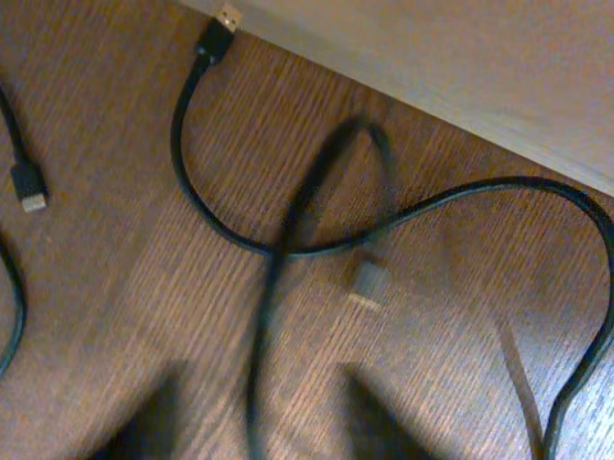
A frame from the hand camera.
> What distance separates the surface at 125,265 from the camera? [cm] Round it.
22 centimetres
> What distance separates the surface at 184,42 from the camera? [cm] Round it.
23 centimetres
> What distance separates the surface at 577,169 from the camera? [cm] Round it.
22 centimetres
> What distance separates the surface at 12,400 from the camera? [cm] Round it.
22 centimetres
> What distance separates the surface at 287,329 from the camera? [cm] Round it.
22 centimetres
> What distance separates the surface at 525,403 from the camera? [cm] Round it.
21 centimetres
